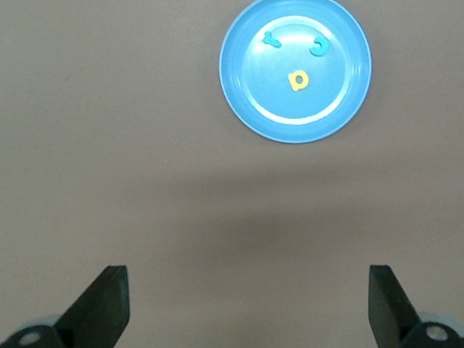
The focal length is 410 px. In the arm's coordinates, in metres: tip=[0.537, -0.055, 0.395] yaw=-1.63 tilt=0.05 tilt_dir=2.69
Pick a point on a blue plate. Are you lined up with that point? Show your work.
Blue plate: pixel (295, 62)
Going straight down, the gripper lands at: (273, 128)
Offset right in the picture ≈ 0.031 m
Offset up in the picture ≈ 0.088 m
Picture right, in the arm's axes = (cos(yaw), sin(yaw)) = (cos(-1.63), sin(-1.63)) = (-0.059, -0.998)
Picture up, in the arm's axes = (-sin(yaw), cos(yaw)) = (0.998, -0.059)
Move = offset right × picture right + offset up × picture up = 0.031 × (-0.059, -0.998) + 0.088 × (0.998, -0.059) = (0.086, -0.036) m
Goal = tip + move = (0.537, -0.055) + (0.086, -0.036) = (0.623, -0.091) m
Length of the move = √(0.086² + (-0.036)²) = 0.093 m
Lined up (within 0.02 m)? 0.093 ≥ 0.02, so no
